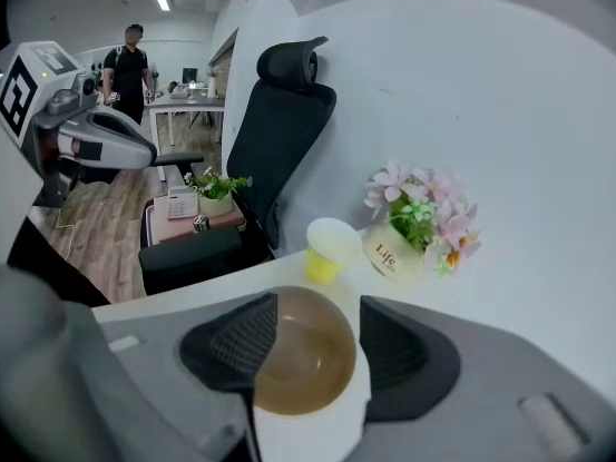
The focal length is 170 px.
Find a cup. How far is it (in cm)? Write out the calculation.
Pixel: (333, 241)
Opposite edges: (308, 250), (360, 251)
Apparent size = sqrt((360 - 308)^2 + (251 - 250)^2) = 52 px
True size ≈ 6.5 cm
Distance = focal length * true size / apparent size = 170 * 6.5 / 52 = 21.2 cm
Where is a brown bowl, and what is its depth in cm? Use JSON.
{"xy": [309, 366], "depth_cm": 14.2}
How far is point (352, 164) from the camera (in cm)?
43.5
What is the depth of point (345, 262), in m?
0.19
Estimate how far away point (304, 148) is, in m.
0.42
